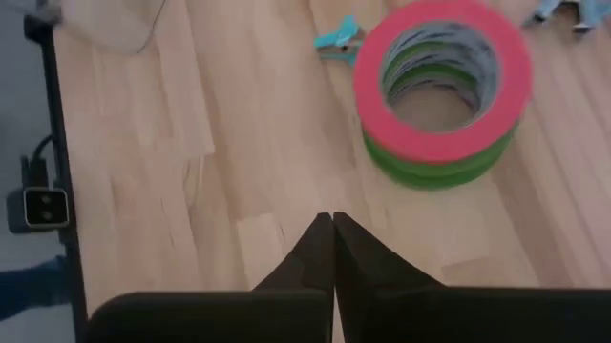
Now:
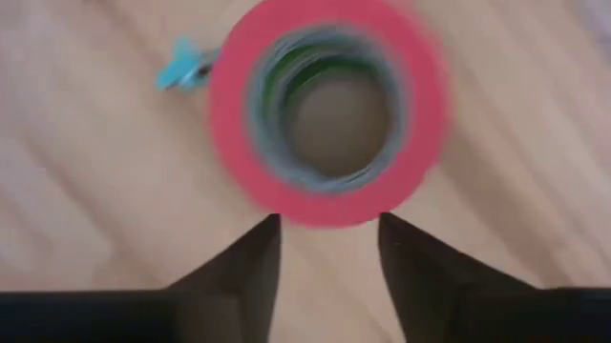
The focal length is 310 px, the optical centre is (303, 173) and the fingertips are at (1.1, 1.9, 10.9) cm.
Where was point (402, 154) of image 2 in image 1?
[484, 118]
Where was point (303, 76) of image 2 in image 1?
[420, 71]
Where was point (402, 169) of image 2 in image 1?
[480, 129]
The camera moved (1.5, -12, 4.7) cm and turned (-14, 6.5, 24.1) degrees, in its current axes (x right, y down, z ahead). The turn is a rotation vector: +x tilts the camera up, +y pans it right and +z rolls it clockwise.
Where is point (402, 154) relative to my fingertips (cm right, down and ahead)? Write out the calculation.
Same point in image 1: (484, 118)
Lens distortion: small
Without the rotation = (484, 118) rotated by (14, -6.5, -24.1) degrees = (401, -26)
Disparity in y = -26 − 154 = -180 px
Pixels from centre = -26 − 173 = -199 px
Depth = (focal length × move down − pixels from centre × move ahead) / disparity = (310 × (-12) − (-199) × 4.7) / (-180) = (-3720 − (-935.3)) / (-180) = -2784.7 / (-180) = 15.5 cm
Right of the camera = (x − centre x) × depth / focal length = (402 − 303) × 15.5 / 310 = 5.0 cm
Down from the camera = (y − centre y) × depth / focal length = (154 − 173) × 15.5 / 310 = -0.9 cm
Offset = (right, down, depth) − fingertips = (5.0, -0.9, 15.5) − (1.1, 1.9, 10.9) = (3.9, -2.8, 4.6) cm
If I closed now, would that point be between the fingertips? no
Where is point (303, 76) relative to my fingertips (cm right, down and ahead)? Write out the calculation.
Same point in image 1: (420, 71)
Lens distortion: small
Without the rotation = (420, 71) rotated by (14, -6.5, -24.1) degrees = (322, -54)
Disparity in y = -54 − 76 = -130 px
Pixels from centre = -54 − 173 = -227 px
Depth = (focal length × move down − pixels from centre × move ahead) / disparity = (310 × (-12) − (-227) × 4.7) / (-130) = (-3720 − (-1066.9)) / (-130) = -2653.1 / (-130) = 20.4 cm
Right of the camera = (x − centre x) × depth / focal length = (303 − 303) × 20.4 / 310 = 0.0 cm
Down from the camera = (y − centre y) × depth / focal length = (76 − 173) × 20.4 / 310 = -6.4 cm
Offset = (right, down, depth) − fingertips = (0.0, -6.4, 20.4) − (1.1, 1.9, 10.9) = (-1.1, -8.3, 9.5) cm
If I closed now, would that point be between the fingertips? no
